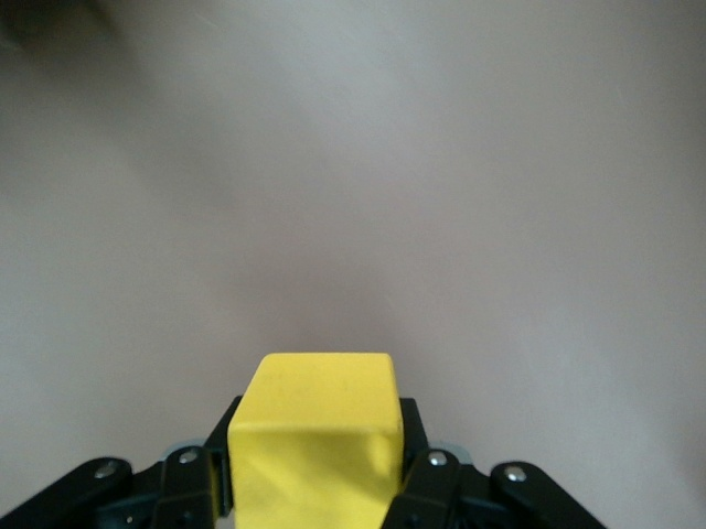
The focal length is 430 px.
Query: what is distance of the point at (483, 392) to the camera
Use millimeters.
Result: approximately 396 mm
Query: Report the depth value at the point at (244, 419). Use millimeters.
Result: approximately 125 mm
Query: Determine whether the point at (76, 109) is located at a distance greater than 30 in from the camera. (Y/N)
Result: N
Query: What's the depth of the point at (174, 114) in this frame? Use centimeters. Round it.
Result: approximately 36 cm
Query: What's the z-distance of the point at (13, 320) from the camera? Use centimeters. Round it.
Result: approximately 39 cm
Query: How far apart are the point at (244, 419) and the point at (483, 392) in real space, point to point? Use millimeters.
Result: approximately 319 mm
